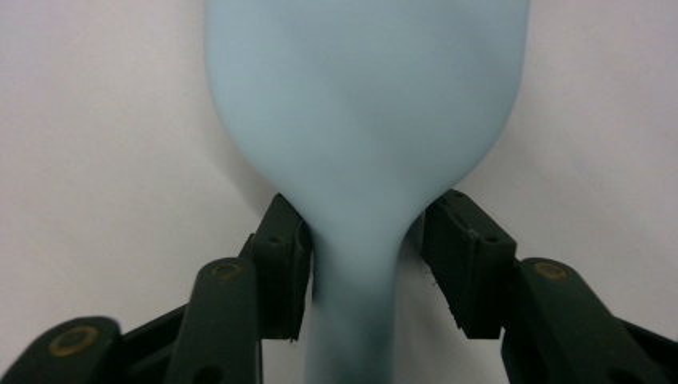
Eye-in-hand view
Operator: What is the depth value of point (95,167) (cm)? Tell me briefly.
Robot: It's 10.8 cm away.
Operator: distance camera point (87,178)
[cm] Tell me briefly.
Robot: 10.8 cm.
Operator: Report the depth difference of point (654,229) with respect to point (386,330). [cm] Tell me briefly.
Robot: Just about 3.2 cm.
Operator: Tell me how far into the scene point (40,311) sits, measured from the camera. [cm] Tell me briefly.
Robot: Estimated at 10.9 cm.
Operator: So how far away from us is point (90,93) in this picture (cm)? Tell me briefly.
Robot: 10.7 cm.
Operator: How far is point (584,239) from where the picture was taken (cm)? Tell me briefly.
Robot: The depth is 11.2 cm.
